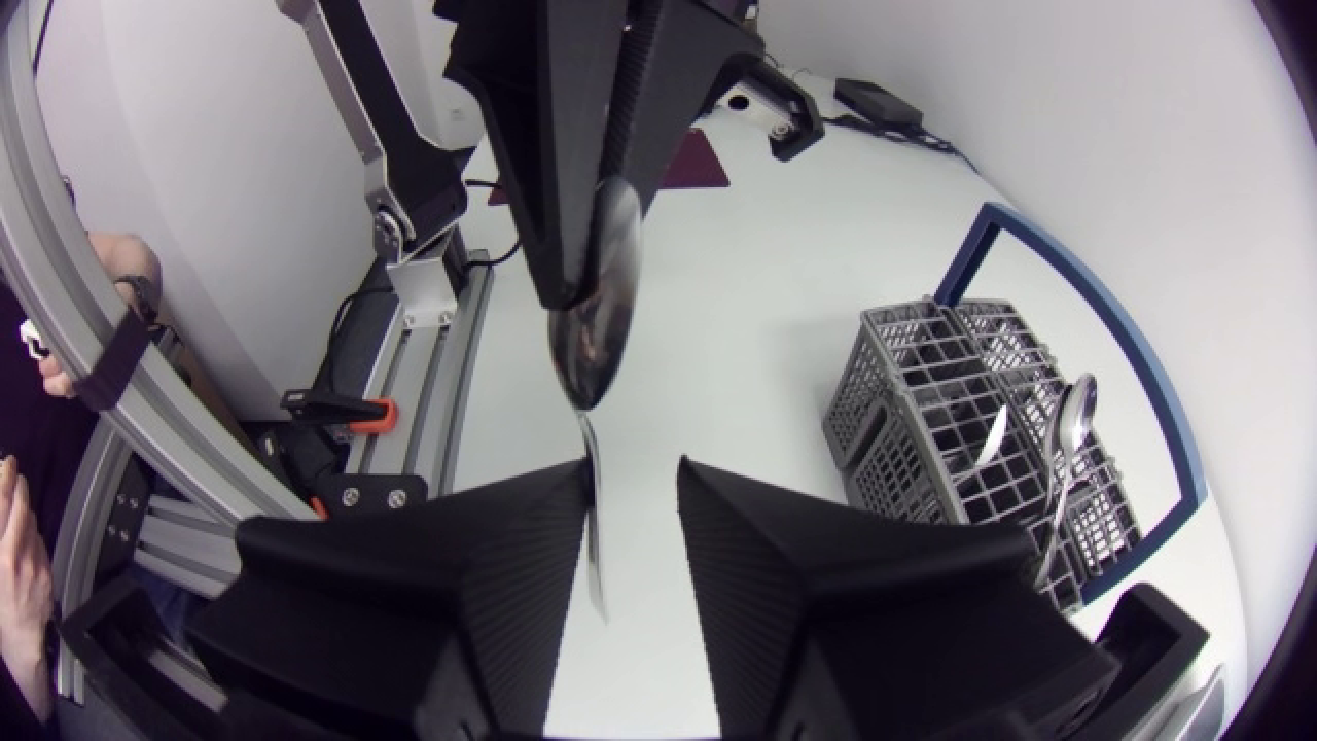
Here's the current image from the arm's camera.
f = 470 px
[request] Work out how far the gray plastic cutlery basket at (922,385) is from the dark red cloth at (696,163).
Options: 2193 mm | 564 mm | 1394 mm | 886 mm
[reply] 564 mm
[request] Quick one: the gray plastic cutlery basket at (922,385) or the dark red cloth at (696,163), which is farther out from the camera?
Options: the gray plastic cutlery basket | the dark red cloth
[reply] the dark red cloth
